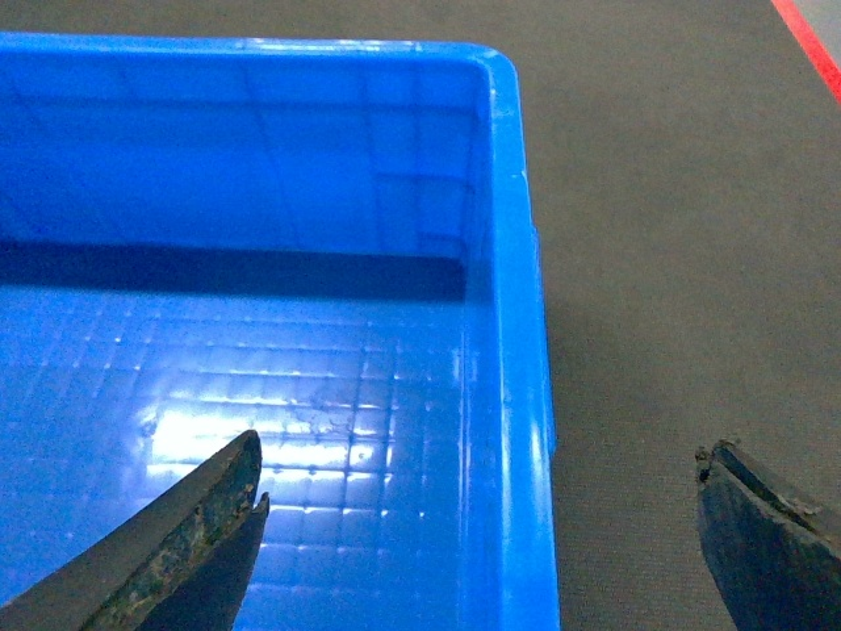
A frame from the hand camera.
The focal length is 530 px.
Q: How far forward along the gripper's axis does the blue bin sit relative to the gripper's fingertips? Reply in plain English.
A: 0.297 meters more.
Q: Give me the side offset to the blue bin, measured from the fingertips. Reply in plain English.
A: For the blue bin: 0.133 meters left.
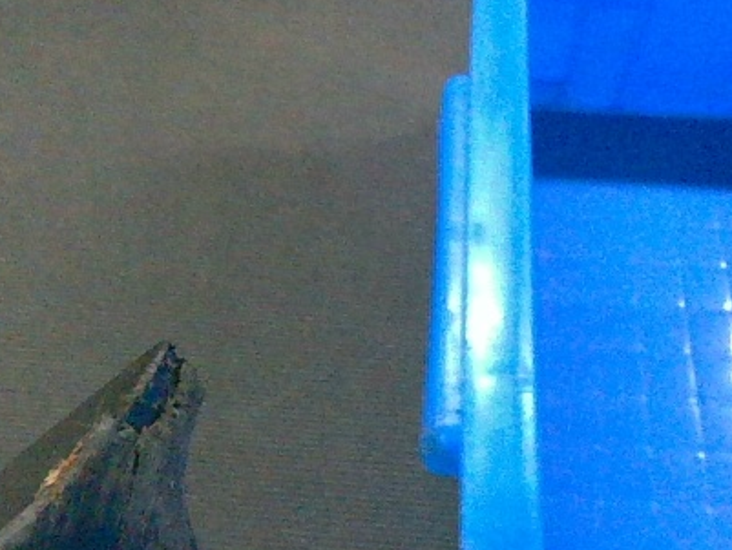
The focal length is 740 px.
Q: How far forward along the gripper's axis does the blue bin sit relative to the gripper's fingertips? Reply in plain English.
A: 0.280 meters more.
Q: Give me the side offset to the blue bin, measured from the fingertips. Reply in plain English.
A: For the blue bin: 0.144 meters right.
